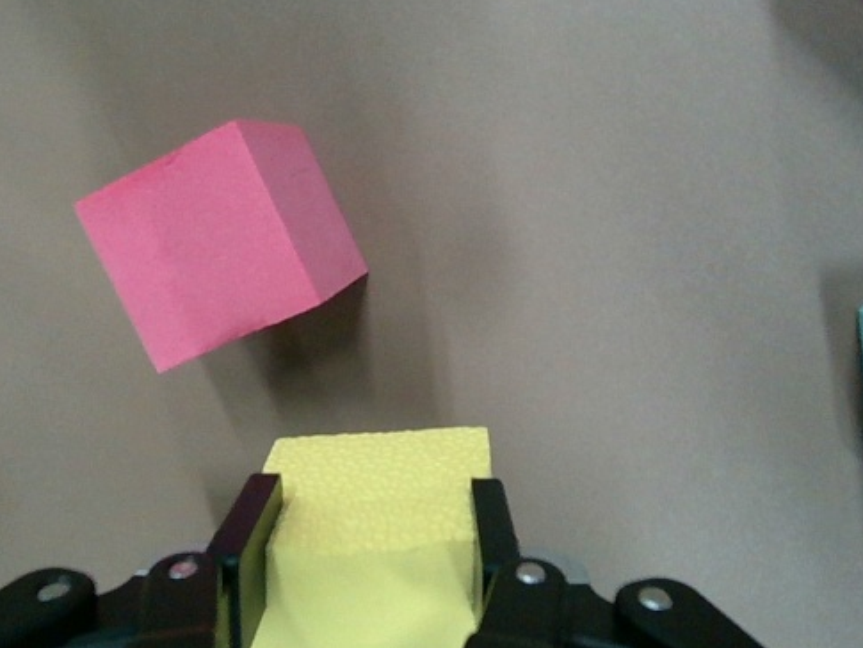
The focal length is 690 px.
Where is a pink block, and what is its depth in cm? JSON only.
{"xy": [221, 241], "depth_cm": 20.3}
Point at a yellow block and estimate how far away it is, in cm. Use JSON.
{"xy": [371, 552], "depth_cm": 13.6}
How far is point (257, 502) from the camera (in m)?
0.14
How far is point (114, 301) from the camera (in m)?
0.28
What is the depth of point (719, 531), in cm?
25.4
